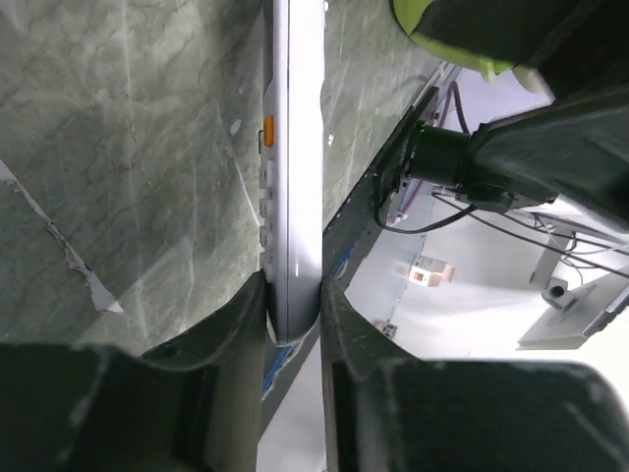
aim check on the white remote control seen at 291,137, tolerance 20 millimetres
Yes or no?
Answer: No
how much further forward from the gripper tips to the white remote control seen at 291,137
Tell me briefly.
Answer: 22 millimetres along the approach axis.
